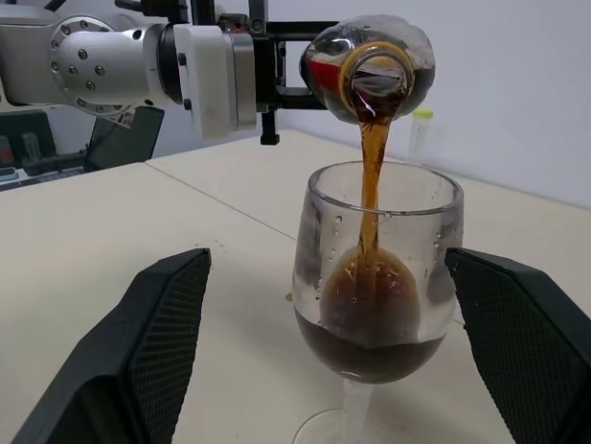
The z-distance from the camera to point (x=382, y=357) is 142 millimeters.
The z-distance from the camera to the drink at (x=369, y=172) is 154 millimeters.
The z-distance from the camera to point (x=308, y=245) is 150 millimeters.
The z-distance from the camera to point (x=108, y=316) is 65 millimeters.
The z-distance from the camera to point (x=443, y=320) is 144 millimeters.
The z-distance from the camera to point (x=161, y=431) is 66 millimeters.
The camera is separated from point (x=16, y=50) by 214 millimeters.
